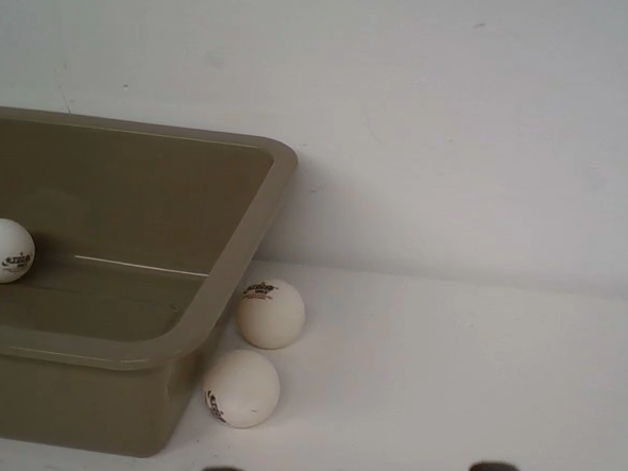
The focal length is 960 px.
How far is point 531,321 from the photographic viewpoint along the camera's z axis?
59.4 centimetres

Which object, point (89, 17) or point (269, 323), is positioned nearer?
point (269, 323)

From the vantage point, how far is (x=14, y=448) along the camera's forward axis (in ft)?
1.635

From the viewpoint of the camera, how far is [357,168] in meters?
0.622

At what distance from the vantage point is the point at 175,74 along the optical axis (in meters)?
0.612

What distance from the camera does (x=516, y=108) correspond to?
0.580 meters

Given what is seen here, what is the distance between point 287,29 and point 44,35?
0.513 ft

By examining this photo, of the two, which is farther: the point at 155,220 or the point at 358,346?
the point at 155,220

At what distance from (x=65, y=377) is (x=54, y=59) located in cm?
25.2

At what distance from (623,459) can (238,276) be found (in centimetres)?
21.8

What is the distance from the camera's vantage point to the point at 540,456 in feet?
1.606

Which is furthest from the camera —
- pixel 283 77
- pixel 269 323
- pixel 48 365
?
pixel 283 77

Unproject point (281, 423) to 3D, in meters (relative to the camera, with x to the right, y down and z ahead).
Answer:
(-0.018, 0.101, 0.514)

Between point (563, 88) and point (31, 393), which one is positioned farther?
point (563, 88)

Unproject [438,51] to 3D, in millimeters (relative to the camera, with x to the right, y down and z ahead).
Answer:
(73, -108, 571)

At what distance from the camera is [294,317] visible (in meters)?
0.561

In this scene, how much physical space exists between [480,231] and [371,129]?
9.9cm

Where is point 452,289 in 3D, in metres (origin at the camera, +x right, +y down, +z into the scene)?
(0.090, 0.036, 0.628)

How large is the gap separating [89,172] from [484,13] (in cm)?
26.4

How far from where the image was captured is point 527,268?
25.02 inches

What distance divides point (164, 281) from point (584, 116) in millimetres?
284

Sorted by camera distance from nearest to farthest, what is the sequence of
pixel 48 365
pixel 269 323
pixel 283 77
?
pixel 48 365 → pixel 269 323 → pixel 283 77

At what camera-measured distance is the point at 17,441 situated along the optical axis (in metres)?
0.504
